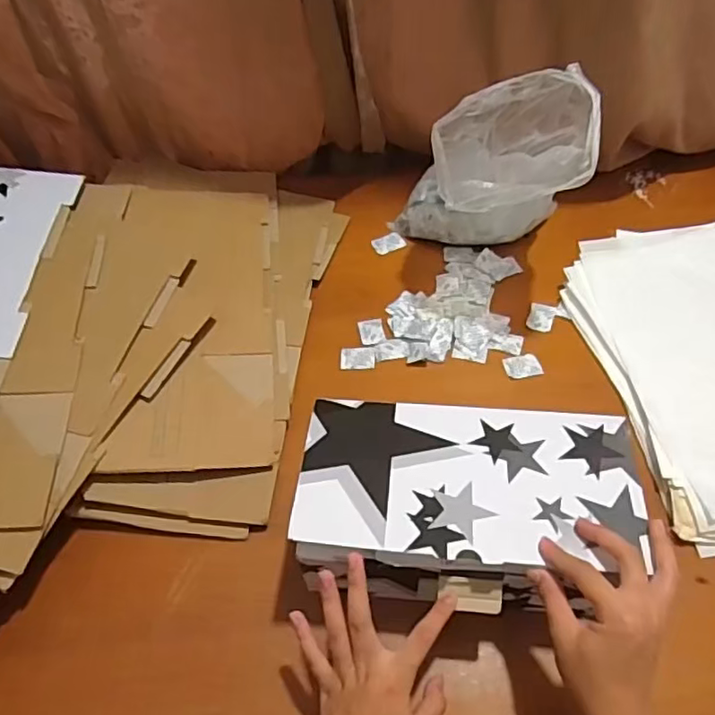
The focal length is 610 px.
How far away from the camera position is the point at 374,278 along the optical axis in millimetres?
790

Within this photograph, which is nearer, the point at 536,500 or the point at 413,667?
the point at 413,667

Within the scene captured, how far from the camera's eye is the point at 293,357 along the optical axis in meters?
0.70

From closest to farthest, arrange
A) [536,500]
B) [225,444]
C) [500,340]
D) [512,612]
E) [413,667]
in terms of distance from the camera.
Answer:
[413,667] < [536,500] < [512,612] < [225,444] < [500,340]

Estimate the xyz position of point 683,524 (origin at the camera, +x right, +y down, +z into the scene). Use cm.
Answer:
(30.9, 15.8, 57.5)

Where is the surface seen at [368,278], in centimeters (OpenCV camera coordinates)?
(1.5, -10.3, 78.9)

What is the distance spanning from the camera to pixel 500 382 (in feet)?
2.26

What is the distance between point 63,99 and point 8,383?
442 mm

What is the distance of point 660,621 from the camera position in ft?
1.35

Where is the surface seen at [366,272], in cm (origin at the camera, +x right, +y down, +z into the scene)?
(1.1, -11.1, 79.4)

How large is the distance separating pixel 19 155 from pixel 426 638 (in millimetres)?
890

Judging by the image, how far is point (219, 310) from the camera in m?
0.70

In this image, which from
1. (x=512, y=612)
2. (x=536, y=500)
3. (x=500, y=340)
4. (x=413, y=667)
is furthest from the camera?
(x=500, y=340)

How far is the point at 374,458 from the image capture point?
0.52 metres

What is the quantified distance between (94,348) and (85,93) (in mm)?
385

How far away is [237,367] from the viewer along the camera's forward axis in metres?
0.67

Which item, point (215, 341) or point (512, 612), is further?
point (215, 341)

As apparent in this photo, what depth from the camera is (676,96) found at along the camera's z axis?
0.78 metres

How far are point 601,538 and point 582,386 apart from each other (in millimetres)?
256

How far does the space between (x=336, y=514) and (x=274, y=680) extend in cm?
16.8

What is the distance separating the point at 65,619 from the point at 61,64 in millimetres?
679

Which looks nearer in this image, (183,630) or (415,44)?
(183,630)

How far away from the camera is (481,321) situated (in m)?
0.73
